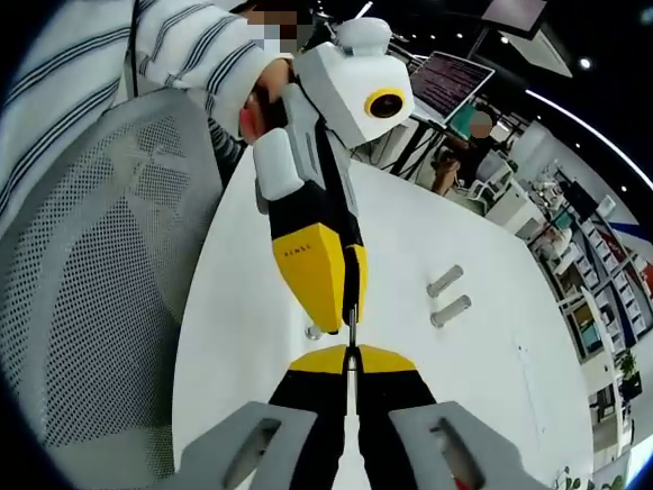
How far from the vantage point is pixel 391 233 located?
413 millimetres

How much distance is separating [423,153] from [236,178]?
69.63 inches

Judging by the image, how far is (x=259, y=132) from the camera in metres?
0.141

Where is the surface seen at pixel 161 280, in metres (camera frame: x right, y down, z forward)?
(-0.173, 0.037, 0.204)

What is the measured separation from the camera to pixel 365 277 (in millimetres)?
138

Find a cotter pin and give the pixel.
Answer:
(351, 328)

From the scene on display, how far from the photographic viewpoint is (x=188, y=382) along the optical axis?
0.156 meters

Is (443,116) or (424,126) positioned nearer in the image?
(443,116)

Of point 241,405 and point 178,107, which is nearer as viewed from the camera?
point 241,405

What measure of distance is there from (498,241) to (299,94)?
0.805m

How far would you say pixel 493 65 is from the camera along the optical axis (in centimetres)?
104.8

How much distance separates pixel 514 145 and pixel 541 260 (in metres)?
3.158

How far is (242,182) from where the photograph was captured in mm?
348

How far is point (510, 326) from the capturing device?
0.382 meters

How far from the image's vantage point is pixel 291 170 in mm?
103

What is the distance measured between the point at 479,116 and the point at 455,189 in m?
0.738

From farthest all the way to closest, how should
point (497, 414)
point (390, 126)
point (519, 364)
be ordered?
point (519, 364) > point (497, 414) > point (390, 126)

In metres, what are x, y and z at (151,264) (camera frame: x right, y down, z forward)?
(-0.175, 0.020, 0.190)
